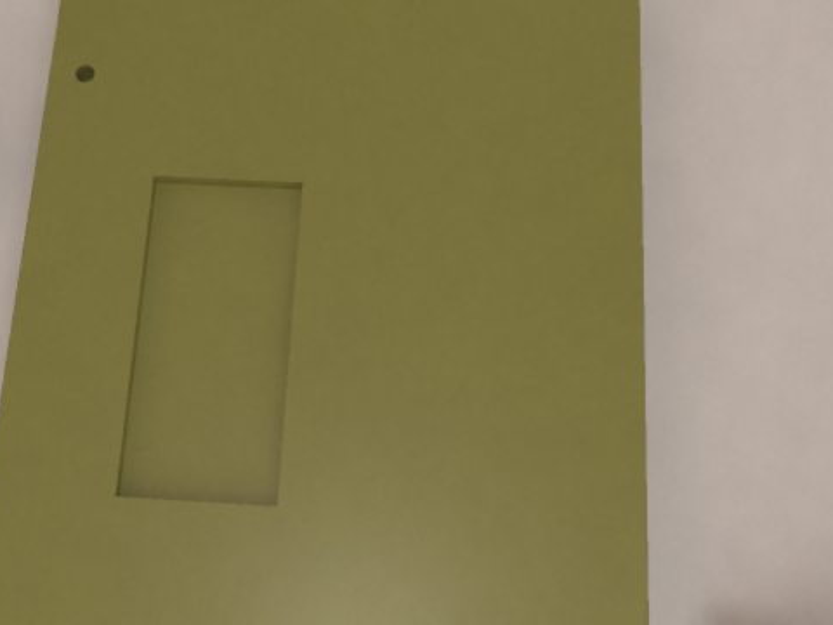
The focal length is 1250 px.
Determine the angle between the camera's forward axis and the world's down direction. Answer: Around 19 deg
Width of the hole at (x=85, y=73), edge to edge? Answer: Around 4 millimetres
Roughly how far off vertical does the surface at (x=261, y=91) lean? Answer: Around 90 deg
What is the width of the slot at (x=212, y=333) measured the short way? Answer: Around 33 millimetres
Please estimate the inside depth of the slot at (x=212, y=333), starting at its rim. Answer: Around 4 millimetres
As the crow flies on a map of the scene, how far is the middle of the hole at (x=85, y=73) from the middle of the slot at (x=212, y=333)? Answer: Around 69 millimetres
